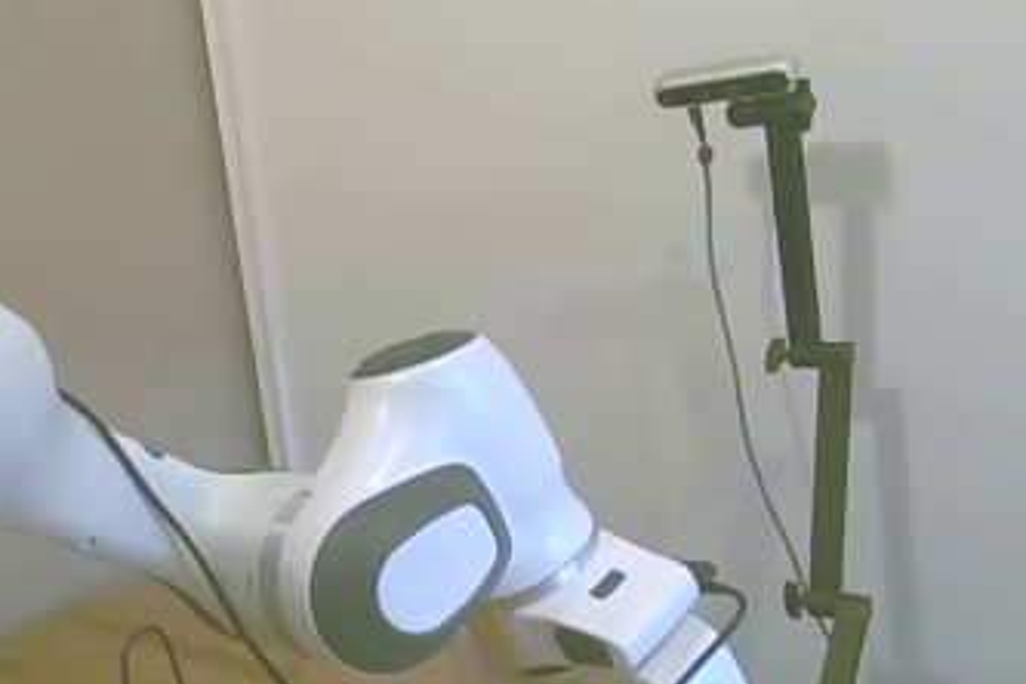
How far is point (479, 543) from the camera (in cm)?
56.4
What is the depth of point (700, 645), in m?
0.594
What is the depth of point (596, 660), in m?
0.596
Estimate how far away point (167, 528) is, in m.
0.619
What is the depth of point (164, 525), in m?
0.617
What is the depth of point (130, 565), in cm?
61.4
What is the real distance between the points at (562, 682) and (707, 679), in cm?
9.8
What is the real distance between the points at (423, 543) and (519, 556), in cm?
7.6
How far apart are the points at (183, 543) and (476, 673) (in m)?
0.211
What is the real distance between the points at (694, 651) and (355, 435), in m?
0.197
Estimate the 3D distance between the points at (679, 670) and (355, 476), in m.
0.184
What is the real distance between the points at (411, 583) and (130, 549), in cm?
15.0
